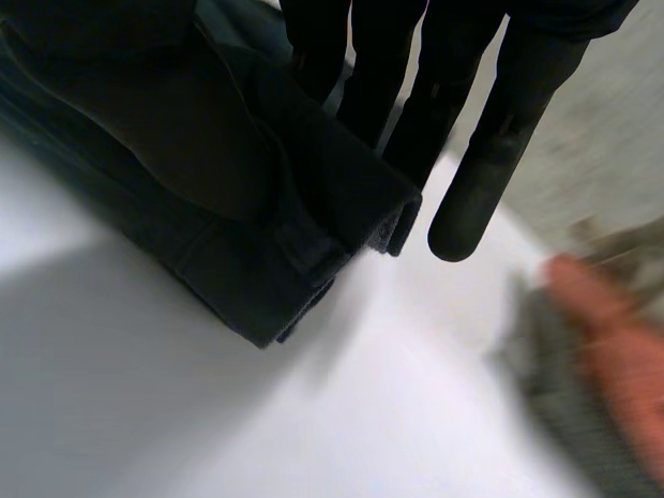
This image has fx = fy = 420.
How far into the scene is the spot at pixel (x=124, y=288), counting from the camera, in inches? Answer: About 5.6 in from the camera.
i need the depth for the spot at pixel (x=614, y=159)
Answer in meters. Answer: The depth is 0.550 m.
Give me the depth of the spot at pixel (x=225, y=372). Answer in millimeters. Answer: Depth: 145 mm.
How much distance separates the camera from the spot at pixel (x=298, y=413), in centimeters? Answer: 15.3 cm, roughly.
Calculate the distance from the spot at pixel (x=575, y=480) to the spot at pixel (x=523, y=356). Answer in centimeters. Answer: Around 7.3 cm, point to point.
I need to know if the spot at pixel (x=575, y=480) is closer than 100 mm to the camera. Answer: no
